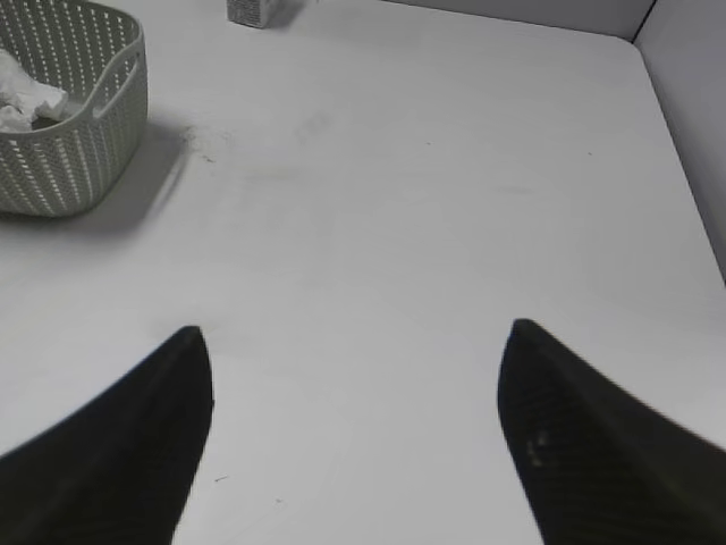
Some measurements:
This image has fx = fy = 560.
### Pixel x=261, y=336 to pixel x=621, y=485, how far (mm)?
About 310 millimeters.

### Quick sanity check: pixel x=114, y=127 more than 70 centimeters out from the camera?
No.

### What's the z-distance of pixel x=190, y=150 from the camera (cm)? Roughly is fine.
About 47 centimeters.

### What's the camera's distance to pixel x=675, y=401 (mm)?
About 354 millimeters.

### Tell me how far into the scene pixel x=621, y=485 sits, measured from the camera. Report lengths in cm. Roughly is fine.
About 7 centimeters.

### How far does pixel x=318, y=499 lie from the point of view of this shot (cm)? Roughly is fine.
About 30 centimeters.

